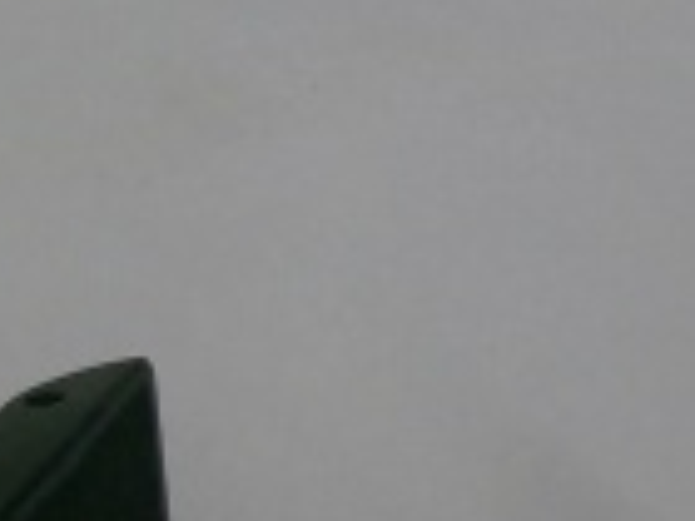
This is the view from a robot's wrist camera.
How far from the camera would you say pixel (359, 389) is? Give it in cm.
Around 19.7 cm.

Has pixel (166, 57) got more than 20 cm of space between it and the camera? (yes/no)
Yes.

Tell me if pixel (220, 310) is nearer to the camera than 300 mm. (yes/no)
Yes.

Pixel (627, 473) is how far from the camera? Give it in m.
Around 0.193 m.

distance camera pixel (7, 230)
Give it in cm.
Around 20.8 cm.

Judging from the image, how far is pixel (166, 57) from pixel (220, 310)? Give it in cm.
Around 7.4 cm.

